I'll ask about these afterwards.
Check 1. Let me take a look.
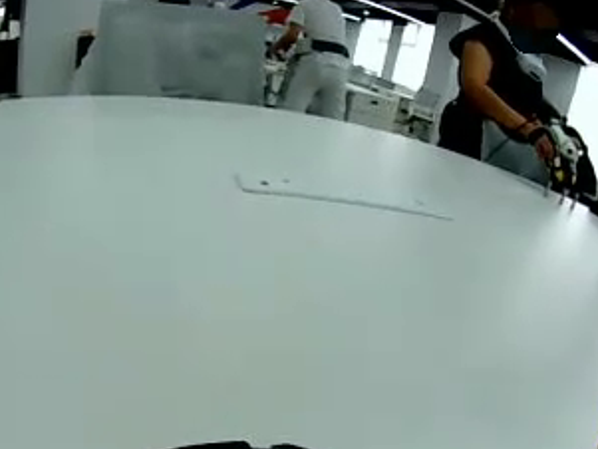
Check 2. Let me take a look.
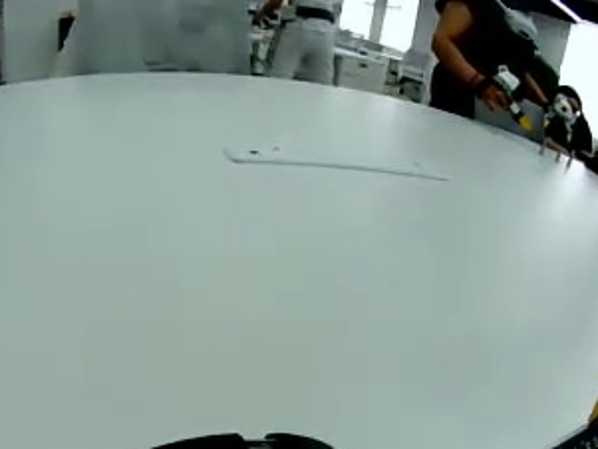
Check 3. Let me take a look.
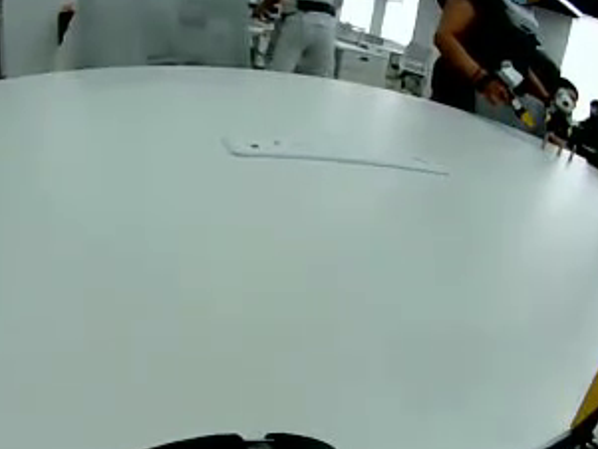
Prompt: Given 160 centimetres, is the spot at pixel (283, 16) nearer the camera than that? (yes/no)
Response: No

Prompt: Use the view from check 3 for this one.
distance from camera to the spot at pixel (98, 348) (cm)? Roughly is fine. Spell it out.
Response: Nineteen centimetres

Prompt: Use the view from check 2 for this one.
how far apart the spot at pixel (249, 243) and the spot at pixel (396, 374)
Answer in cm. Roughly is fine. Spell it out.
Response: Fourteen centimetres

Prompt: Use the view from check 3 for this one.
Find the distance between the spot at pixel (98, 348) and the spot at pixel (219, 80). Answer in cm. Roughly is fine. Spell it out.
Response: Seventy-six centimetres

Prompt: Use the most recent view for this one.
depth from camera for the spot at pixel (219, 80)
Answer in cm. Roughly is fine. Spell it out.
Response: Eighty-four centimetres

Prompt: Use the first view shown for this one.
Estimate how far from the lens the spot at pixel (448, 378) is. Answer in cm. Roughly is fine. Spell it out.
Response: Twenty-five centimetres

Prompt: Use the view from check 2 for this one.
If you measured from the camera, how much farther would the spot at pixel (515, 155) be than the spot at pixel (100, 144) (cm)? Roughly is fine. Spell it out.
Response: Fifty-five centimetres

